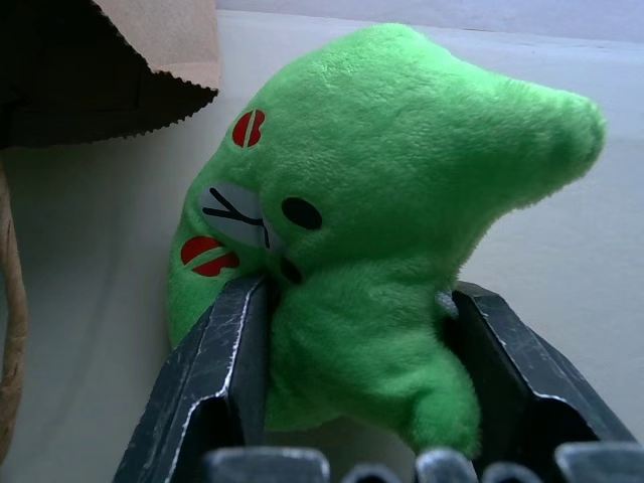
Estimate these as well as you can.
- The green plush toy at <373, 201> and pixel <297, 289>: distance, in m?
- about 0.026 meters
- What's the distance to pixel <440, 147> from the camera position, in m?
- about 0.069 meters
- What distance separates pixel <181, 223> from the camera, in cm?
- about 10.8 centimeters
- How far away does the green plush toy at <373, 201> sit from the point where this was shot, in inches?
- about 2.8 inches
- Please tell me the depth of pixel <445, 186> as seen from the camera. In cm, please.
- about 7.0 centimeters
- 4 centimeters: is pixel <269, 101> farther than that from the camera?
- yes
